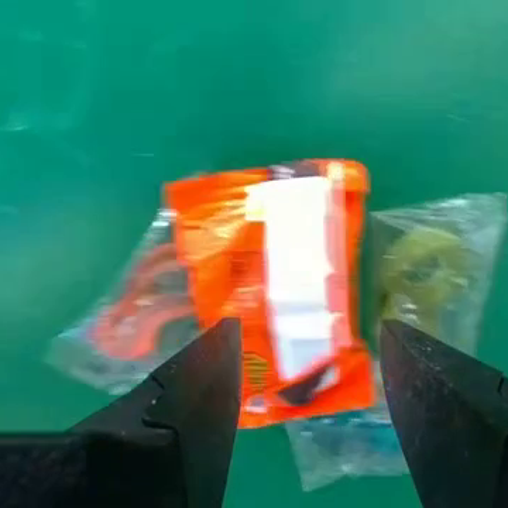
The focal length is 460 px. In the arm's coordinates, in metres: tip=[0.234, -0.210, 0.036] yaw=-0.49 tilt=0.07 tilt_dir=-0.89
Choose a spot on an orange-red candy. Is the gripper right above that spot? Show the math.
Orange-red candy: at (274, 288)
Going straight down, the gripper lands at: (306, 315)
Offset right in the image ≈ -0.008 m
Offset up in the image ≈ 0.007 m
Image right, in the arm's axes = (cos(yaw), sin(yaw)) = (cos(-0.49), sin(-0.49)) = (0.882, -0.471)
Image up, in the arm's axes = (-sin(yaw), cos(yaw)) = (0.471, 0.882)
Move = offset right · image right + offset up · image up = -0.008 · (0.882, -0.471) + 0.007 · (0.471, 0.882) = (-0.004, 0.010) m
Goal = tip + move = (0.234, -0.210) + (-0.004, 0.010) = (0.230, -0.200) m
Length of the move = √((-0.004)² + 0.010²) = 0.011 m
Lined up (within 0.02 m)? 0.011 < 0.02, so yes
